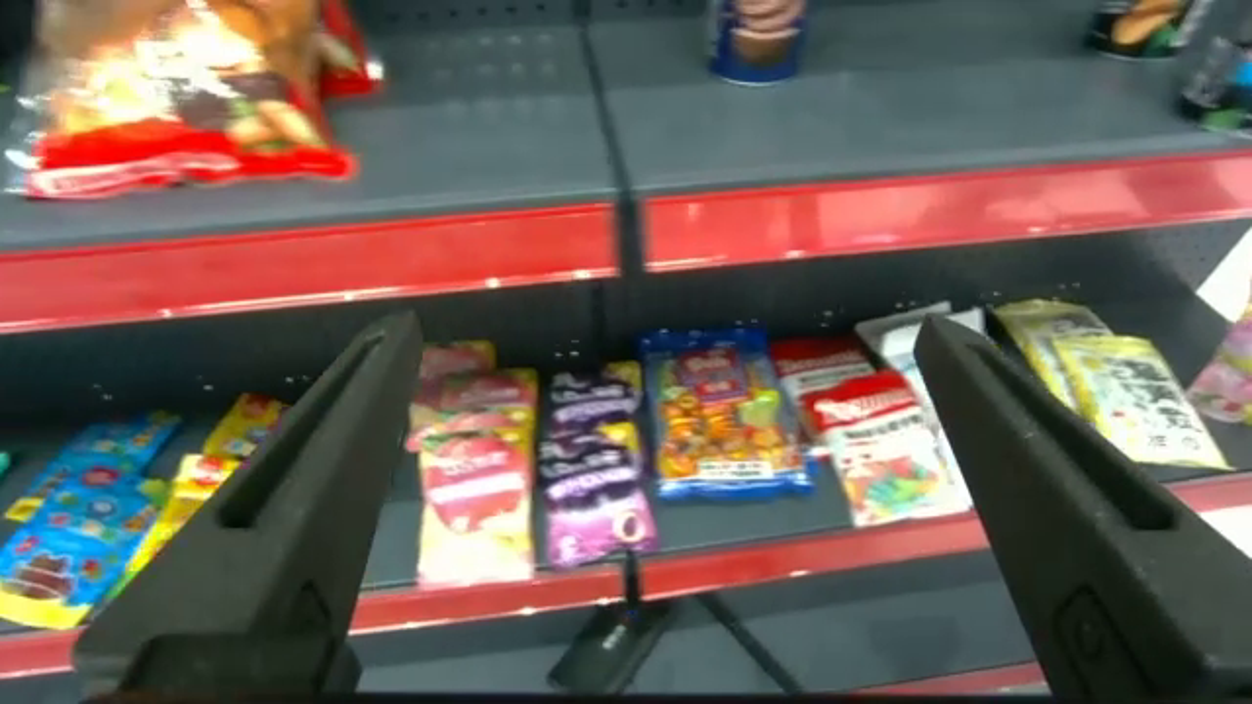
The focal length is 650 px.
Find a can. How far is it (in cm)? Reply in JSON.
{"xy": [767, 61], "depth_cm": 43.9}
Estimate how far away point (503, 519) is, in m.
0.636
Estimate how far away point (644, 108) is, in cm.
42.7
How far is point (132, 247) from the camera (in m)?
0.330
